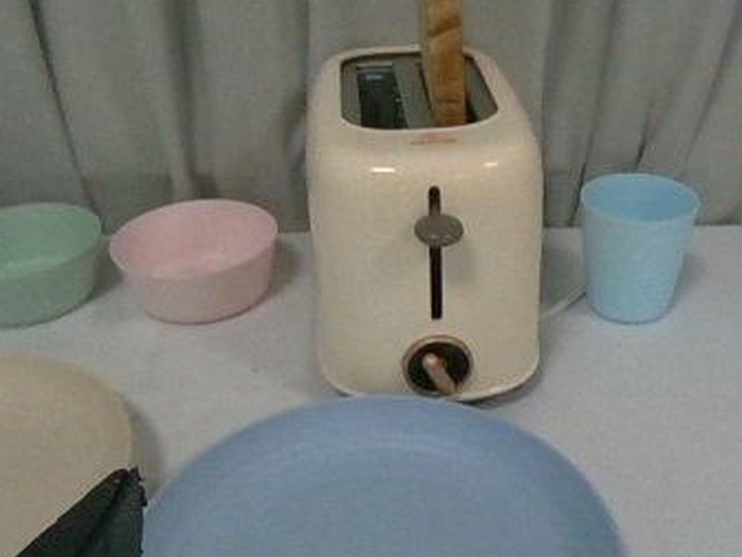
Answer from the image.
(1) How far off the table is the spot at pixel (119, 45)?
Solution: 16.8 cm
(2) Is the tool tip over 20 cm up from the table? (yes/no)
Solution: yes
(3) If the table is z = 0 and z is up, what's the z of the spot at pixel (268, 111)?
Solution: 12.0 cm
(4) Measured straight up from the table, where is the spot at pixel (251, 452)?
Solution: 2.1 cm
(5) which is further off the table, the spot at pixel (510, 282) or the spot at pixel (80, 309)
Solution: the spot at pixel (510, 282)
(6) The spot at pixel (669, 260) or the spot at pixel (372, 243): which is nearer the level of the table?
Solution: the spot at pixel (669, 260)
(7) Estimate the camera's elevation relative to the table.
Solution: 33.3 cm
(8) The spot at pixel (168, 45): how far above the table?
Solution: 17.1 cm
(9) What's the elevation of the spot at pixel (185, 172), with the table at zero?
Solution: 7.2 cm
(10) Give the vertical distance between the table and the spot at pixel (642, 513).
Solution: 0.0 cm
